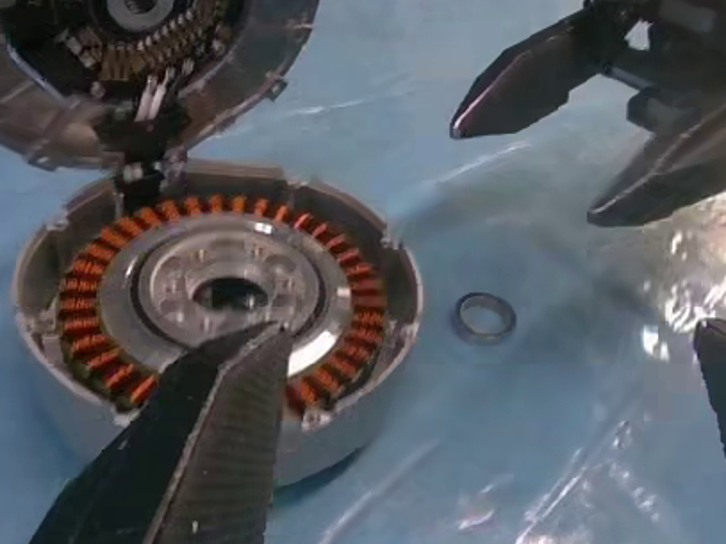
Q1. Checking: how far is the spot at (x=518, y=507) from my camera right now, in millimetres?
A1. 177 mm

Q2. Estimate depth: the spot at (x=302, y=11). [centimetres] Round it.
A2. 18 cm

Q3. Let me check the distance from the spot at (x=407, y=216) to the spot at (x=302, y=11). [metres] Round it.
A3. 0.09 m

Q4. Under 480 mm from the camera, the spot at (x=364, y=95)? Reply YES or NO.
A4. YES

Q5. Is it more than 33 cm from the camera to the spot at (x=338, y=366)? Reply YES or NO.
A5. NO

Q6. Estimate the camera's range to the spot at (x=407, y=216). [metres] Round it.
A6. 0.26 m

